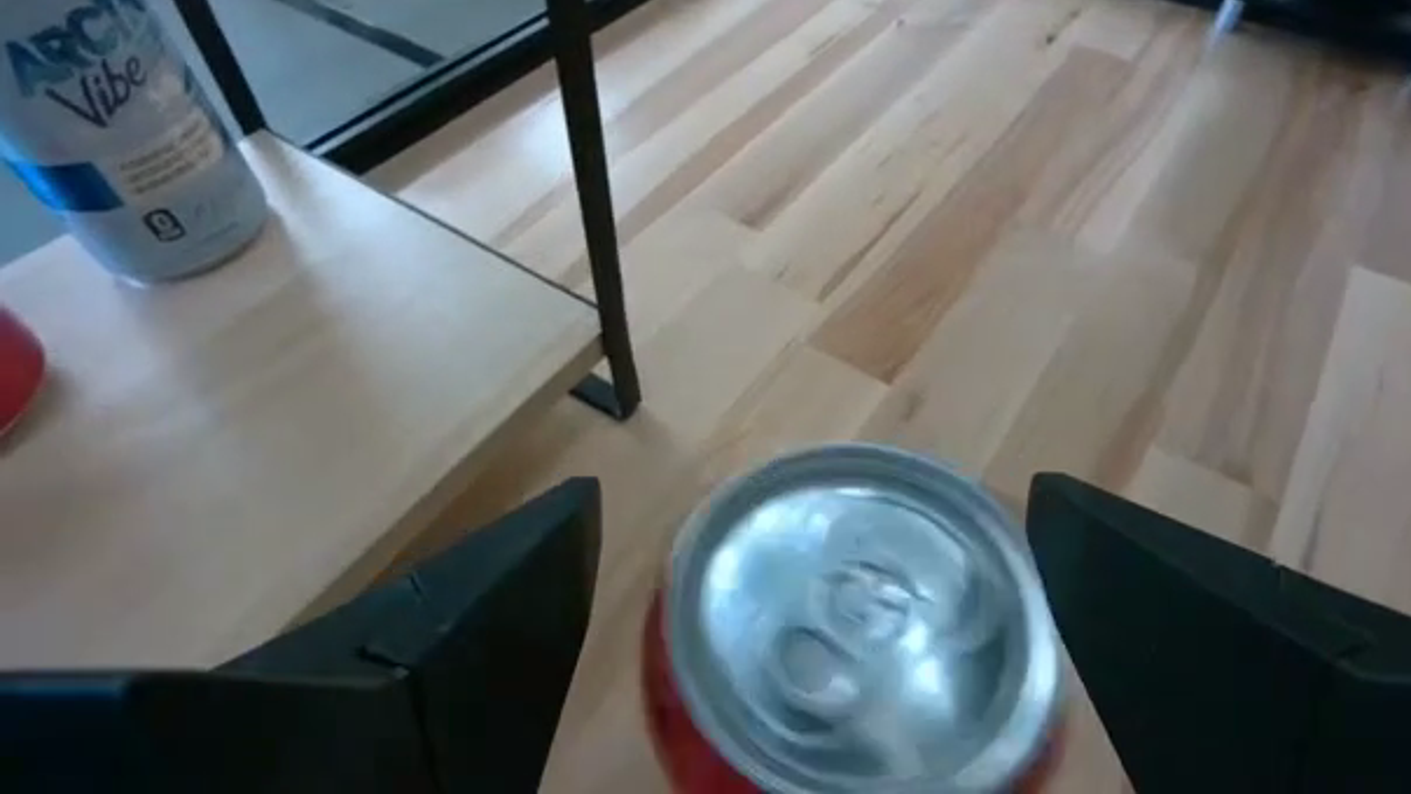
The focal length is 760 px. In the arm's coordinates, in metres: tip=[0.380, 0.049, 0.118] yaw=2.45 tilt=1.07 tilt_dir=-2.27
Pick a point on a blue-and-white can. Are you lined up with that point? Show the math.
Blue-and-white can: at (117, 148)
Spot straight below the gripper: (787, 762)
Gap right in the image ~ -0.197 m
Gap up in the image ~ 0.139 m
Image right, in the arm's axes = (cos(yaw), sin(yaw)) = (cos(2.45), sin(2.45)) = (-0.770, 0.638)
Image up, in the arm's axes = (-sin(yaw), cos(yaw)) = (-0.638, -0.770)
Move = gap right * image right + gap up * image up = -0.197 * (-0.770, 0.638) + 0.139 * (-0.638, -0.770) = (0.063, -0.233) m
Target = tip + move = (0.380, 0.049) + (0.063, -0.233) = (0.443, -0.184) m
Length of the move = sqrt(0.063**2 + (-0.233)**2) = 0.241 m
Lined up (within 0.02 m)? 0.241 >= 0.02, so no
